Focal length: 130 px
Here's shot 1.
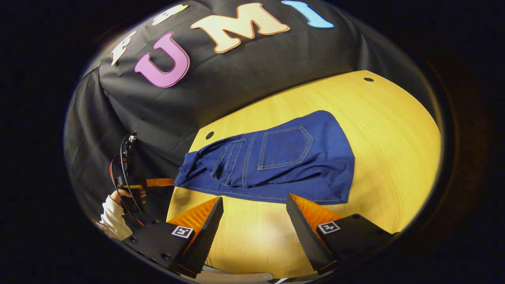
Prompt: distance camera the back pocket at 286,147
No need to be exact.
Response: Looks like 29 cm.

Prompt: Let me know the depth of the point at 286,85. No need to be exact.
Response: It's about 54 cm away.

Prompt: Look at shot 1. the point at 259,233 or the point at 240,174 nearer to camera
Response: The point at 259,233, it seems.

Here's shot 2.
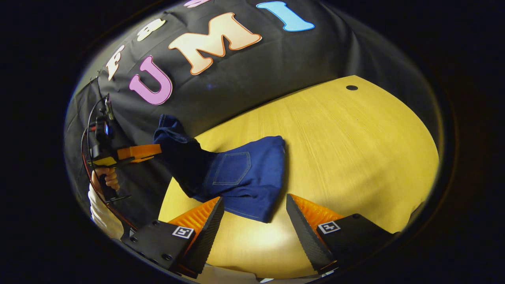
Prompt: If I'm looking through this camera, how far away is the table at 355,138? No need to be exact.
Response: About 25 cm from the camera.

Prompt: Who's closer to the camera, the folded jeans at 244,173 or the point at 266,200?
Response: The point at 266,200.

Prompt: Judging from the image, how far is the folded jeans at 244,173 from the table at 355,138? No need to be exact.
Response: It's about 31 cm.

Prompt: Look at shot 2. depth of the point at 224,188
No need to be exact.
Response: Approximately 32 cm.

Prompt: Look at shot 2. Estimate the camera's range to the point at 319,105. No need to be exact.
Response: Close to 40 cm.

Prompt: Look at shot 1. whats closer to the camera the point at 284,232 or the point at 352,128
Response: Pretty sure it's the point at 284,232.

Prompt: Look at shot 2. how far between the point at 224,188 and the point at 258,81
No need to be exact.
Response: The distance is about 51 cm.

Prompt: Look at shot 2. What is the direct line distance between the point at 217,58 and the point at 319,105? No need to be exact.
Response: Somewhere around 47 cm.

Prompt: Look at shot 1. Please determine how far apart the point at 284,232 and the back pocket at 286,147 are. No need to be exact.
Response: That's roughly 21 cm.

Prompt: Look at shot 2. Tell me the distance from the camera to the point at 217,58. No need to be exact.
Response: 41 cm, roughly.

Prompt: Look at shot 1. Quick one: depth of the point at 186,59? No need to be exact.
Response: The point at 186,59 sits about 37 cm away.

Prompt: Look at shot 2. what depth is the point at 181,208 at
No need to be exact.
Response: Looks like 39 cm.

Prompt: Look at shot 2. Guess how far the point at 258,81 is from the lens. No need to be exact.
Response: It's 51 cm away.

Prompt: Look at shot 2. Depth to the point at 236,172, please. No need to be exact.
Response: I'd estimate 33 cm.

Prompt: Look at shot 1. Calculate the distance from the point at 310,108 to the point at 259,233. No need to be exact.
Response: My estimate is 45 cm.

